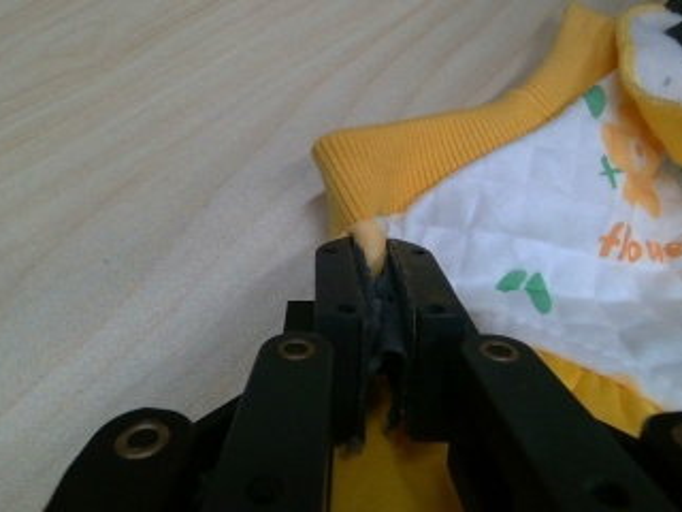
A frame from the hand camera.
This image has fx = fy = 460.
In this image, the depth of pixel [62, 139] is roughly 0.122 m.
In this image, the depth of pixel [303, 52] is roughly 0.142 m.
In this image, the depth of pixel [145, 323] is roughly 0.107 m.
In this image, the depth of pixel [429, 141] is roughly 0.113 m.
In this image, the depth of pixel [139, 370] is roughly 0.103 m.
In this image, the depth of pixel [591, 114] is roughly 0.124 m.
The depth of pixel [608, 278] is 0.107 m.
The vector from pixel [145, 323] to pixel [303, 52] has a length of 0.093 m.
